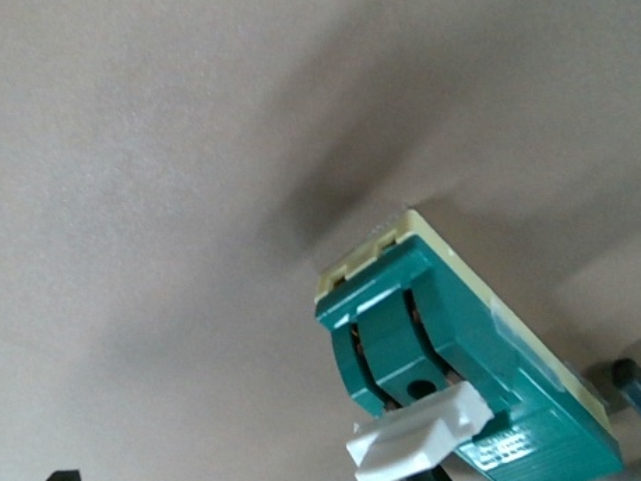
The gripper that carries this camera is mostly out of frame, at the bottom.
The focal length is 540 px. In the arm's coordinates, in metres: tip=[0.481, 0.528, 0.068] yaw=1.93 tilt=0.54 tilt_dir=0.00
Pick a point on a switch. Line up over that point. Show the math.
Switch: pixel (462, 362)
Going straight down, the gripper lands at: (284, 328)
Error right in the picture ≈ 0.060 m
Error up in the picture ≈ 0.035 m (measured in the arm's xy plane; from this camera angle, the point appears below the landing spot)
Picture right, in the arm's axes = (cos(yaw), sin(yaw)) = (cos(1.93), sin(1.93)) = (-0.352, 0.936)
Picture up, in the arm's axes = (-sin(yaw), cos(yaw)) = (-0.936, -0.352)
Move = error right × picture right + error up × picture up = 0.060 × (-0.352, 0.936) + 0.035 × (-0.936, -0.352) = (-0.054, 0.044) m
New position = tip + move = (0.481, 0.528) + (-0.054, 0.044) = (0.427, 0.572) m
Distance to move = √((-0.054)² + 0.044²) = 0.070 m
Lined up before the move (within 0.02 m)? 0.070 ≥ 0.02, so no
